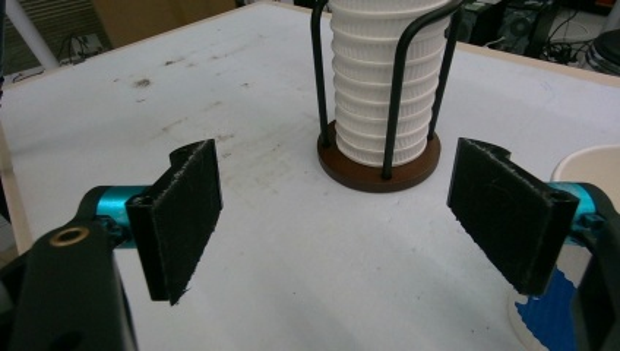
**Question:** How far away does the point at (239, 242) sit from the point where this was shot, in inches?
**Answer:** About 9.0 inches from the camera.

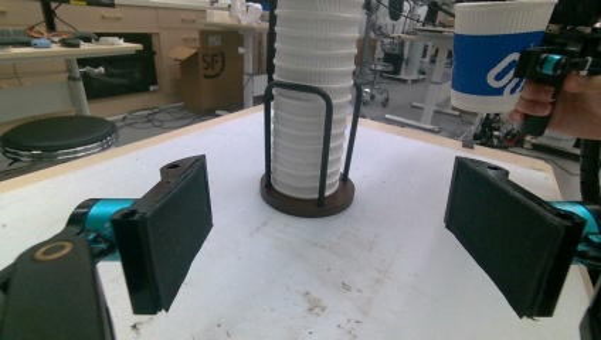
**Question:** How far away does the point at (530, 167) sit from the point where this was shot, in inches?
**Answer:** About 18.9 inches from the camera.

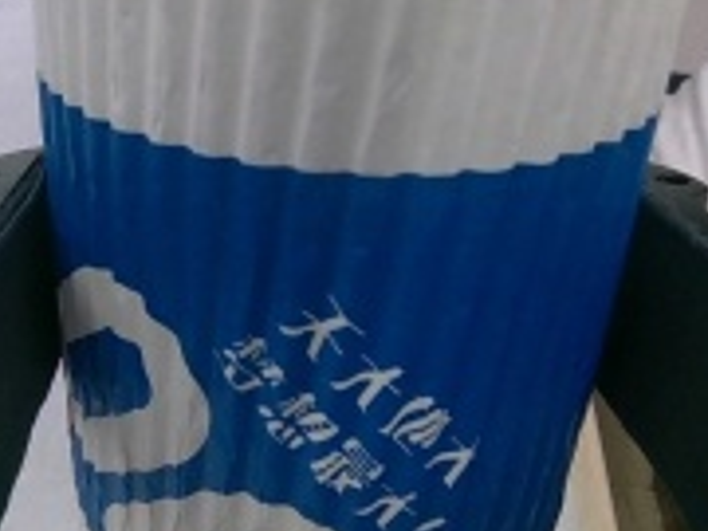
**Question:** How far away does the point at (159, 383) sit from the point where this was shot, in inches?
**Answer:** About 3.0 inches from the camera.

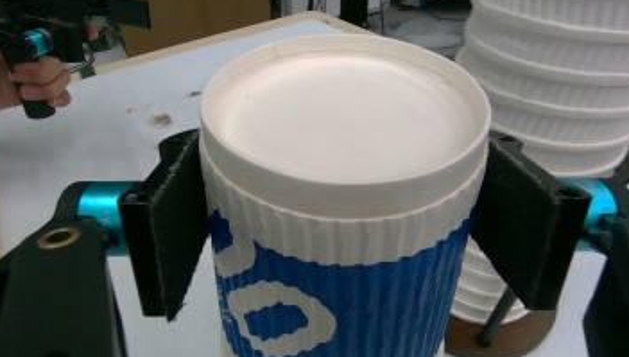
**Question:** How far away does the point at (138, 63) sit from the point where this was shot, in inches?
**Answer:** About 22.8 inches from the camera.

